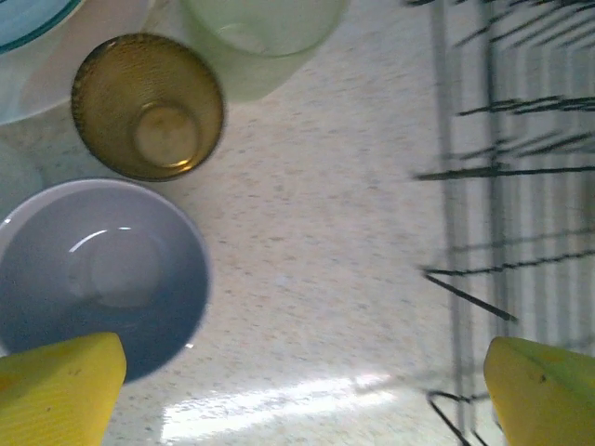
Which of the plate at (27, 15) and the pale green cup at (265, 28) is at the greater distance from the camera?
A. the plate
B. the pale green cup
B. the pale green cup
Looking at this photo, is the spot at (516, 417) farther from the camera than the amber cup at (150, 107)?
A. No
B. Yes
A. No
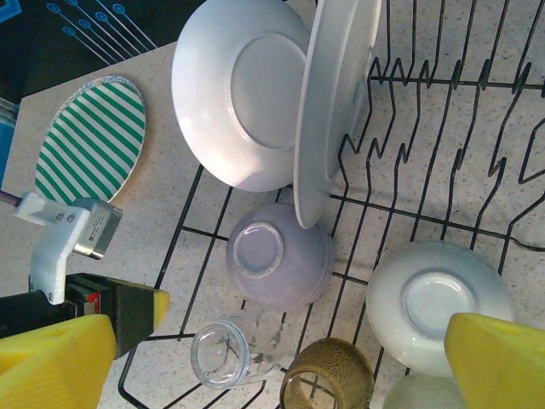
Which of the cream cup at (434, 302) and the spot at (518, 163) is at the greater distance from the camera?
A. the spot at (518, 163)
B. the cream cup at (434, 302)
A. the spot at (518, 163)
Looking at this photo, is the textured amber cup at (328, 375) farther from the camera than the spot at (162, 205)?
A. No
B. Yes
A. No
